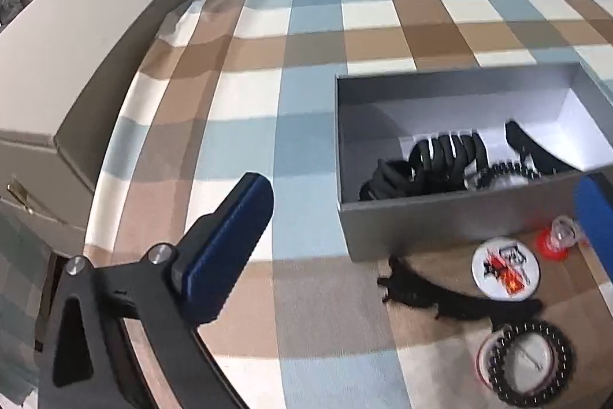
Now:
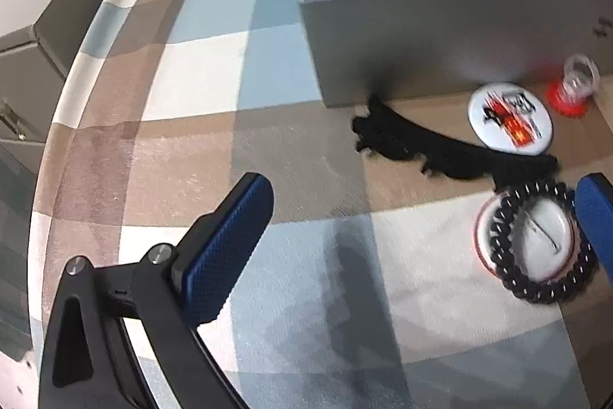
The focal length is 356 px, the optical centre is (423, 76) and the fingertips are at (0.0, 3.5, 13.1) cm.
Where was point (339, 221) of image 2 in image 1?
[370, 356]
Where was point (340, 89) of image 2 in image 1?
[364, 247]
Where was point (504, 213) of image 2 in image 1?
[499, 347]
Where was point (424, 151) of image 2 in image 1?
[437, 301]
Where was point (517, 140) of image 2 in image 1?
[510, 289]
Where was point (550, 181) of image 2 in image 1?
[535, 321]
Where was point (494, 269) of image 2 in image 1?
[491, 387]
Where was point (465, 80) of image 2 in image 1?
[469, 238]
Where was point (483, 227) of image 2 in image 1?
[483, 357]
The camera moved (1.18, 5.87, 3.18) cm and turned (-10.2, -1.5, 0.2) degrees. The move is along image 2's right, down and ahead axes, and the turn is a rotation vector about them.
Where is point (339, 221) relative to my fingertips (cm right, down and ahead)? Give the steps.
Same point in image 1: (370, 356)
Lens distortion: too large to triangulate
Depth ≈ 13.4 cm
Right of the camera ≈ -3.4 cm
Down from the camera ≈ 5.9 cm
Offset = (right, down, depth) - fingertips = (-3.4, 5.9, 13.4) - (0.0, 3.5, 13.1) = (-3.4, 2.4, 0.3) cm
Would the fingertips close on that exact spot? no
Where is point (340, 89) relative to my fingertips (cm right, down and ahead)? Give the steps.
Same point in image 1: (364, 247)
Lens distortion: too large to triangulate
Depth ≈ 16.2 cm
Right of the camera = (x - centre x) · depth / focal length = (340 - 423) · 16.2 / 356 = -3.8 cm
Down from the camera = (y - centre y) · depth / focal length = (89 - 76) · 16.2 / 356 = 0.6 cm
Offset = (right, down, depth) - fingertips = (-3.8, 0.6, 16.2) - (0.0, 3.5, 13.1) = (-3.8, -2.9, 3.1) cm
Would the fingertips close on that exact spot? no
